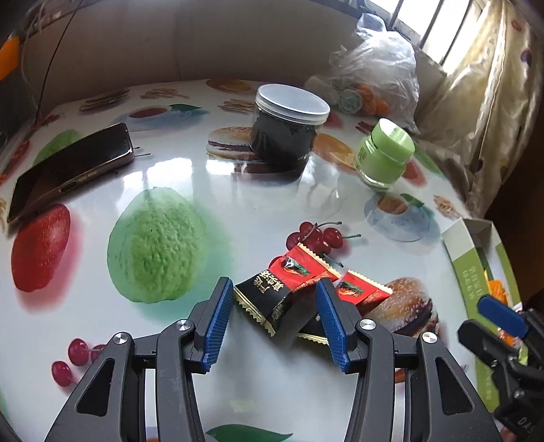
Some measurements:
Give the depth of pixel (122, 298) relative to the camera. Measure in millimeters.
103 millimeters

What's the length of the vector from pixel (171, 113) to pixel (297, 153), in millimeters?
164 millimeters

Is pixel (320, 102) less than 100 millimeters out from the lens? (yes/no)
no

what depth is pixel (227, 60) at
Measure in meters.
0.317 meters

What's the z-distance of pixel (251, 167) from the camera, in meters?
0.194 meters

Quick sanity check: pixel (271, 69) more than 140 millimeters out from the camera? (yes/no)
yes

